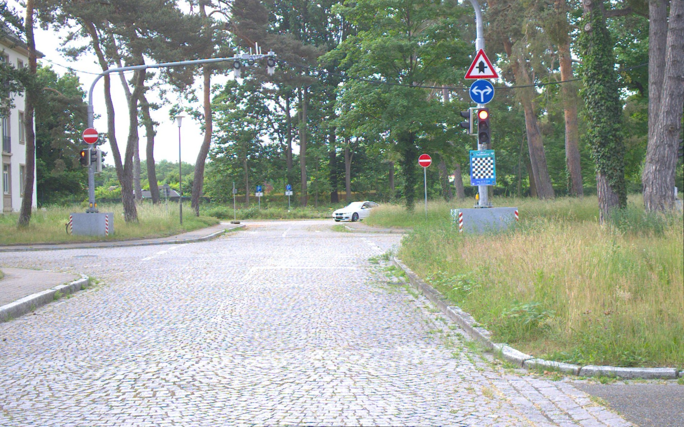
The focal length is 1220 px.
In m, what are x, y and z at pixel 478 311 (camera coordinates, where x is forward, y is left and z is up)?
(15.30, -1.74, -1.27)

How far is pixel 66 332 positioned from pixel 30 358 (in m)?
2.34

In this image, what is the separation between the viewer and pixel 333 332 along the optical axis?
44.9 feet

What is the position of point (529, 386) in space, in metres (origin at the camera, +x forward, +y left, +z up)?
(10.07, -1.57, -1.46)

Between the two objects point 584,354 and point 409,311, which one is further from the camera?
point 409,311

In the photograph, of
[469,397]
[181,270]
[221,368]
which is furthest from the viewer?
[181,270]

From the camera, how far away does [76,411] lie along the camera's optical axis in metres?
8.81

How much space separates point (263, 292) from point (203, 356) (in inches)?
293

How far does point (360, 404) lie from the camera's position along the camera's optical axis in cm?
896

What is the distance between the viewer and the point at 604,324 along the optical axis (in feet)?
37.1

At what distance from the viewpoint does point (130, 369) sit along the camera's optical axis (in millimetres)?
10937

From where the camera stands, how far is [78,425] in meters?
8.13

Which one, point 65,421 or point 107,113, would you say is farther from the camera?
point 107,113

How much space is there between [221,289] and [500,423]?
39.0ft

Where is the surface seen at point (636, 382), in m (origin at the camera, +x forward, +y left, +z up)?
(10.20, -2.48, -1.44)

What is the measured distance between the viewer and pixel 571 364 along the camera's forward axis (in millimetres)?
10919

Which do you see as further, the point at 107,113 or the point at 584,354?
the point at 107,113

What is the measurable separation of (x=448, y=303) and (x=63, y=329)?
218 inches

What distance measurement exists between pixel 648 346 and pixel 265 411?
3.87 meters

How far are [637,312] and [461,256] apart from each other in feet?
32.0

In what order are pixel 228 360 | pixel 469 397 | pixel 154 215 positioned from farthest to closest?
1. pixel 154 215
2. pixel 228 360
3. pixel 469 397

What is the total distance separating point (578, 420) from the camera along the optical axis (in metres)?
8.74

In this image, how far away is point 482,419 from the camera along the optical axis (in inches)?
327
